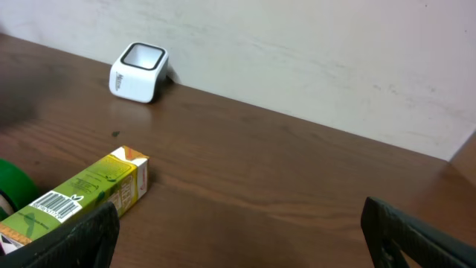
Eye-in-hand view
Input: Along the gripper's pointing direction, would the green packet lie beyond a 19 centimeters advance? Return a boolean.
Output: false
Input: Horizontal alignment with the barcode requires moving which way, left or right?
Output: The barcode lies to the gripper's left.
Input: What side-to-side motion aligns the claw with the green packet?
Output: The TCP must translate sideways to align with the green packet, by 12.0 centimeters left.
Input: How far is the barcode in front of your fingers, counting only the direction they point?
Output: The barcode lies ahead of the gripper tips, along the gripper axis, by 8.1 centimeters.
